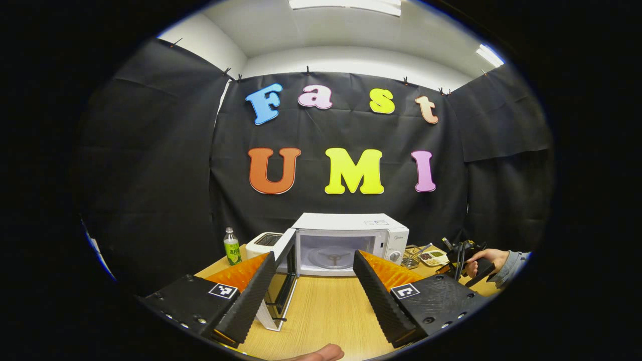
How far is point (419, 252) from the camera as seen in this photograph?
20.73 inches

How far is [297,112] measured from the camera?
3.009 ft

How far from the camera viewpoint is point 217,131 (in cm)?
86.5

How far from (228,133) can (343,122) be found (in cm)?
74.1

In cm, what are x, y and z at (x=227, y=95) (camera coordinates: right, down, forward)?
(-68.2, -74.5, 87.6)

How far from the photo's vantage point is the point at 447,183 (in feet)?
2.781

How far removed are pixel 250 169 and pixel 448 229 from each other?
1415 mm

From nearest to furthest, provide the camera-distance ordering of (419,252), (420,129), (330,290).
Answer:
(330,290)
(419,252)
(420,129)

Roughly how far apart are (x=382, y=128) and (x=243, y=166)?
89.4cm

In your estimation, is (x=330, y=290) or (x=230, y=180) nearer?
(x=330, y=290)

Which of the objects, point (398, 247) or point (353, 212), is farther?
point (353, 212)

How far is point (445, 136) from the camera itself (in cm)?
85.9

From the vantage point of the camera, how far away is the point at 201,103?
67.8 cm

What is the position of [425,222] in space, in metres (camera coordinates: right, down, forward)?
(0.687, 0.293, 0.845)

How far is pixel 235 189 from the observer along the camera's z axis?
855mm

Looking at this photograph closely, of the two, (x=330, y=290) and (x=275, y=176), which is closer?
(x=330, y=290)

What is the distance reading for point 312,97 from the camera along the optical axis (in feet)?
3.025

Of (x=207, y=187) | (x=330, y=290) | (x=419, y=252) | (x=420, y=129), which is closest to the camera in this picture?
(x=330, y=290)

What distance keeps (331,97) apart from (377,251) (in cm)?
102.2

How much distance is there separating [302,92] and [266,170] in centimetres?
65.2

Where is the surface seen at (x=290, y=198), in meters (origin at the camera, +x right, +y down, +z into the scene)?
(-0.162, 0.096, 0.872)

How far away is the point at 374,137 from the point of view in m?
0.905

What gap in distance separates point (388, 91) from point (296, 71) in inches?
28.06
